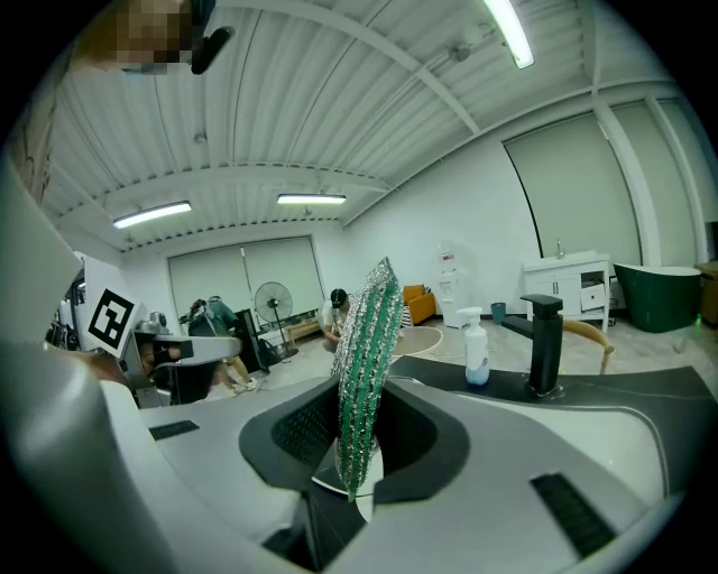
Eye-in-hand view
Comparing the surface at (x=454, y=288) with the surface at (x=337, y=240), the nearer to the camera is the surface at (x=454, y=288).
From the look of it, the surface at (x=392, y=178) is 2.84 m from the camera.
In terms of distance to the camera, between the surface at (x=259, y=281) and the surface at (x=334, y=244) the larger belongs to the surface at (x=334, y=244).
The surface at (x=340, y=167) appears at a camera distance of 2.30 m.
The depth at the surface at (x=404, y=151) is 2.14 m.
Straight-line distance, the surface at (x=392, y=178) to the surface at (x=334, y=244): 2.21 m.
The segment joining the surface at (x=454, y=288) and the surface at (x=259, y=281) has a length of 3.85 m.
Going straight from the surface at (x=340, y=167) to the surface at (x=337, y=240) covers 2.23 m.
